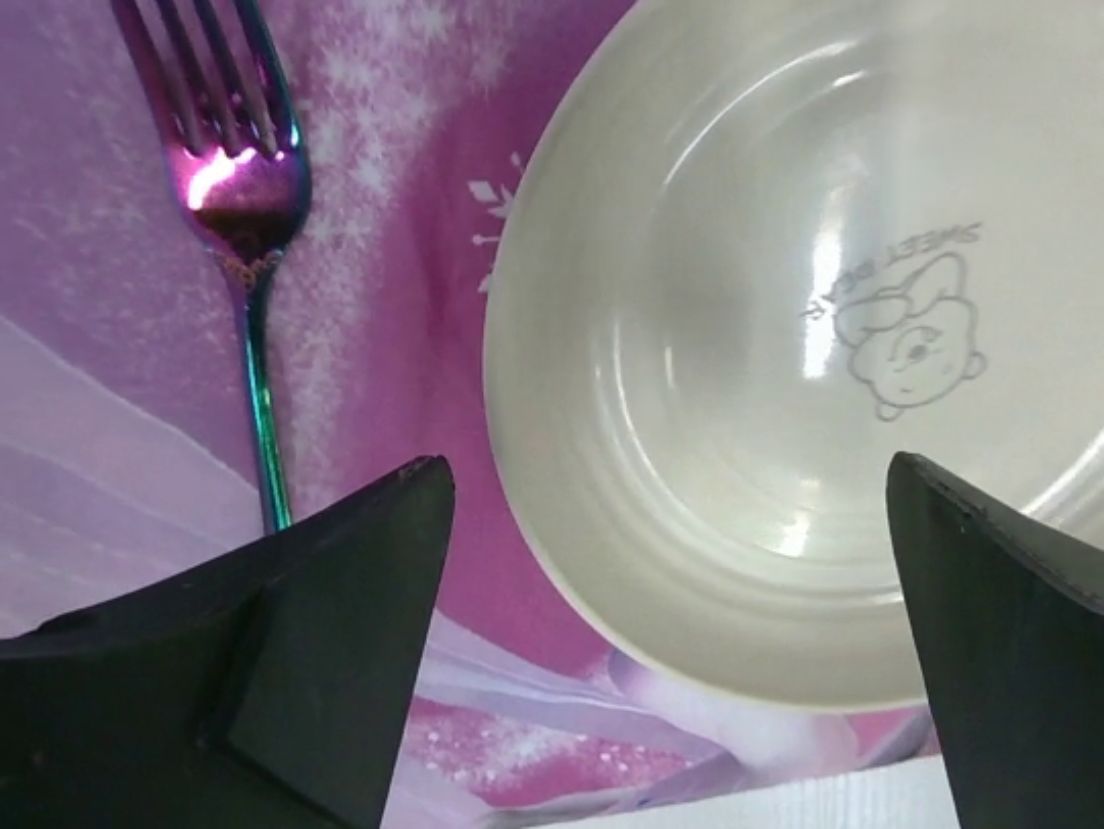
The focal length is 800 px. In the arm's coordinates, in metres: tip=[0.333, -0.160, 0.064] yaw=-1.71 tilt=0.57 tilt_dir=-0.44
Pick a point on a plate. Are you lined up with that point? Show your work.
Plate: pixel (925, 172)
Going straight down, the gripper lands at: (638, 404)
Offset right in the image ≈ 0.065 m
Offset up in the image ≈ 0.050 m
Image right, in the arm's axes = (cos(yaw), sin(yaw)) = (cos(-1.71), sin(-1.71)) = (-0.139, -0.990)
Image up, in the arm's axes = (-sin(yaw), cos(yaw)) = (0.990, -0.139)
Move = offset right × image right + offset up × image up = 0.065 × (-0.139, -0.990) + 0.050 × (0.990, -0.139) = (0.040, -0.071) m
New position = tip + move = (0.333, -0.160) + (0.040, -0.071) = (0.373, -0.231) m
Length of the move = √(0.040² + (-0.071)²) = 0.081 m
Lined up (within 0.02 m)? 0.081 ≥ 0.02, so no
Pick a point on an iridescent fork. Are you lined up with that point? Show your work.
Iridescent fork: pixel (231, 137)
Going straight down, the gripper lands at: (638, 404)
Offset right in the image ≈ -0.078 m
Offset up in the image ≈ 0.061 m
Image right, in the arm's axes = (cos(yaw), sin(yaw)) = (cos(-1.71), sin(-1.71)) = (-0.139, -0.990)
Image up, in the arm's axes = (-sin(yaw), cos(yaw)) = (0.990, -0.139)
Move = offset right × image right + offset up × image up = -0.078 × (-0.139, -0.990) + 0.061 × (0.990, -0.139) = (0.071, 0.069) m
New position = tip + move = (0.333, -0.160) + (0.071, 0.069) = (0.404, -0.091) m
Length of the move = √(0.071² + 0.069²) = 0.099 m
Lined up (within 0.02 m)? 0.099 ≥ 0.02, so no
